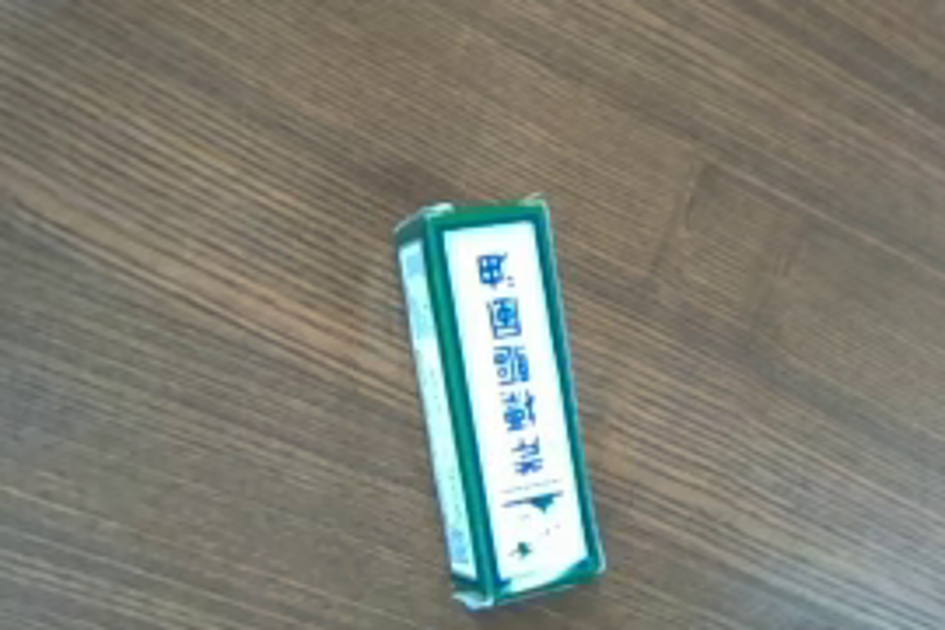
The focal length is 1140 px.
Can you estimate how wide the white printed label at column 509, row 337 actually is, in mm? around 24 mm
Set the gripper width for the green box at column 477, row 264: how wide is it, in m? around 0.036 m
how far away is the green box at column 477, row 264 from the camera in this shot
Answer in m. around 0.270 m
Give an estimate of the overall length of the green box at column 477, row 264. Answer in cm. around 9.3 cm
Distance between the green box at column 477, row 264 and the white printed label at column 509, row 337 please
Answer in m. around 0.019 m
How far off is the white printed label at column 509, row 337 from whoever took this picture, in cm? around 27.2 cm
